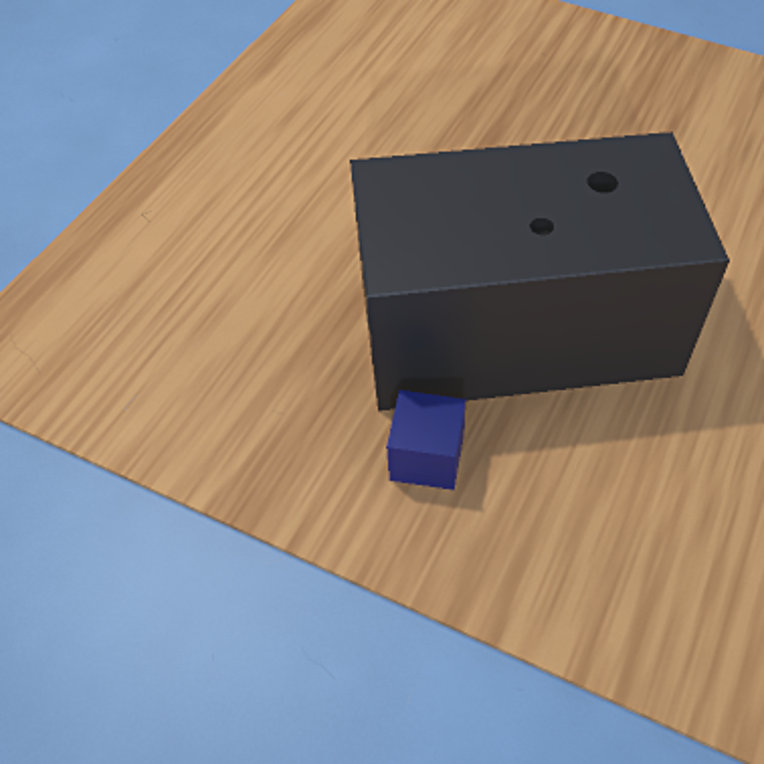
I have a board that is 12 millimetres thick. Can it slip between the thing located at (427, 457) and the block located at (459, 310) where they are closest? No
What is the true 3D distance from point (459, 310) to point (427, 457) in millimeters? ~43 millimetres
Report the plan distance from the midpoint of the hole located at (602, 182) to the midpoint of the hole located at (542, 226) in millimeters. ~26 millimetres
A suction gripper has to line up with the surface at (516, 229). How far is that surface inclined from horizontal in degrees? ~0°
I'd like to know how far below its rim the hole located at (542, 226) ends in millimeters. ~4 millimetres
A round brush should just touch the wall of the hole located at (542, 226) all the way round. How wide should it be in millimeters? ~7 millimetres
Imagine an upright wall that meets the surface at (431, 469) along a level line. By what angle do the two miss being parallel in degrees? ~0°
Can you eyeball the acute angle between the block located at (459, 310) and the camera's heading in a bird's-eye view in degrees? ~88°
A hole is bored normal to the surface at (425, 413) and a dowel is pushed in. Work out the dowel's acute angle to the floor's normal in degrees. ~0°
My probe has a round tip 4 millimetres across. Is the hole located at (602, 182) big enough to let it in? Yes
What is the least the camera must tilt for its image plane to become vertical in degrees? ~55°
